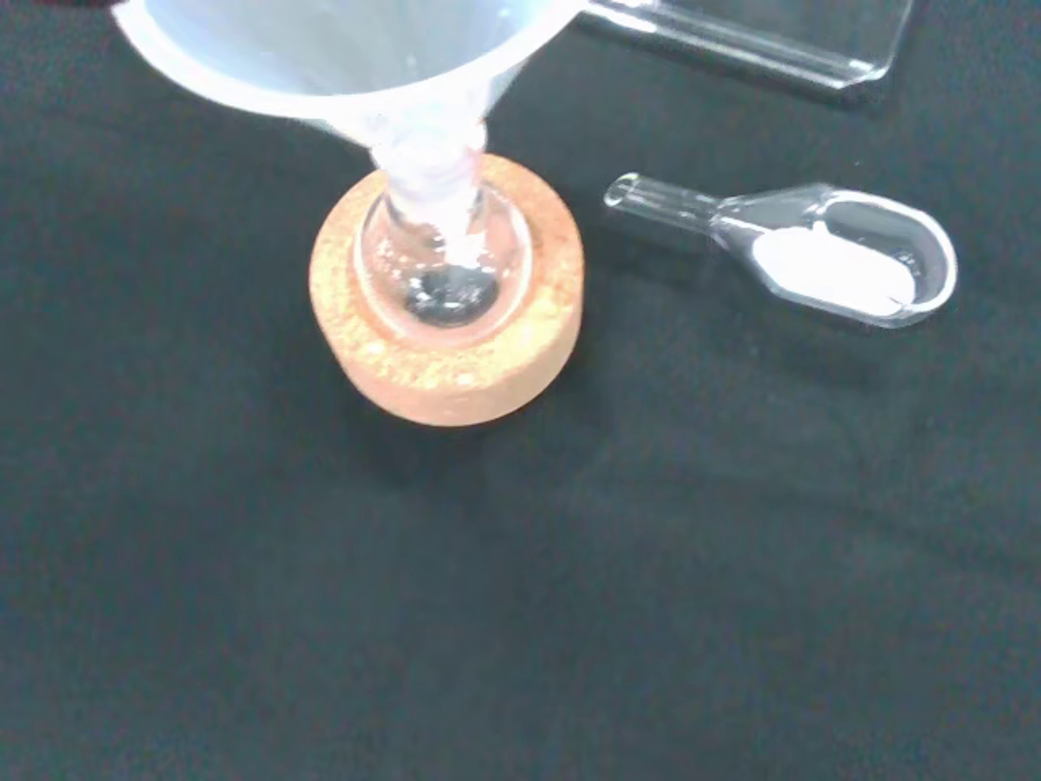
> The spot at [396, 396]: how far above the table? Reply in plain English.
It's 16 mm up.
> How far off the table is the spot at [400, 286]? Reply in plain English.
It's 33 mm up.
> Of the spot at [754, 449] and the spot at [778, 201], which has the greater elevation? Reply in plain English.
The spot at [778, 201] is higher.
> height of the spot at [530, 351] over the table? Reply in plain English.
It's 27 mm up.
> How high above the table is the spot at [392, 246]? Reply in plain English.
Its height is 41 mm.
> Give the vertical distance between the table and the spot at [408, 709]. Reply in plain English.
It's 0 mm up.
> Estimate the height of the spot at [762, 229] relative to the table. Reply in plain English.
It's 16 mm up.
